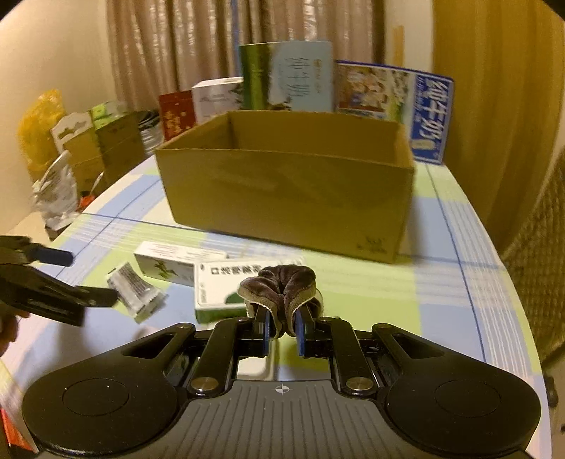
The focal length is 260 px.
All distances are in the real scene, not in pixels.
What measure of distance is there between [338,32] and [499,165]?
1.09m

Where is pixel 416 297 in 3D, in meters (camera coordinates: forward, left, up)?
(0.271, -0.155, -0.061)

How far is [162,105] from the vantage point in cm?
58.4

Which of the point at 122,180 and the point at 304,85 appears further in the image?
the point at 122,180

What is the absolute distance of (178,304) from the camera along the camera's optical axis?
28.1 centimetres

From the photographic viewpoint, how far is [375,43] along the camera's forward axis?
1.04 m

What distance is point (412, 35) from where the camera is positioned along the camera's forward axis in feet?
1.88

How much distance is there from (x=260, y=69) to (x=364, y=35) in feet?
3.33

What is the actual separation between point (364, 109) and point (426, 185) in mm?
228

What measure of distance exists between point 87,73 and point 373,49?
1892mm

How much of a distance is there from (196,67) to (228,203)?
1476 mm

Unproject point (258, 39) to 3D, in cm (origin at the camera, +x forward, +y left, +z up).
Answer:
(113.5, 12.6, 112.9)

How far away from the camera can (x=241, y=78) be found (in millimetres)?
537

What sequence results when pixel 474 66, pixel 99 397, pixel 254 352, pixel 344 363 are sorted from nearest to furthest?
pixel 99 397, pixel 344 363, pixel 254 352, pixel 474 66

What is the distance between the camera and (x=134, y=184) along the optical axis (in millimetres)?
542

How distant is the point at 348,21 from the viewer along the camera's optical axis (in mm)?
1010

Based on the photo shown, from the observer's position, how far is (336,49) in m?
1.14

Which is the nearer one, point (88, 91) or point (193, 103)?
point (193, 103)

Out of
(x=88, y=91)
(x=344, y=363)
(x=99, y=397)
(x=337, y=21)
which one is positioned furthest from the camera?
(x=88, y=91)

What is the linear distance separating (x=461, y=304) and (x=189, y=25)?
179.9 cm

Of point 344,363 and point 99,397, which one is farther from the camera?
point 344,363

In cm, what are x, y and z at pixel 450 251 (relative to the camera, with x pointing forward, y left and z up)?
(32.5, -24.3, -1.1)

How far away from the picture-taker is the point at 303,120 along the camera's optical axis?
0.44 meters
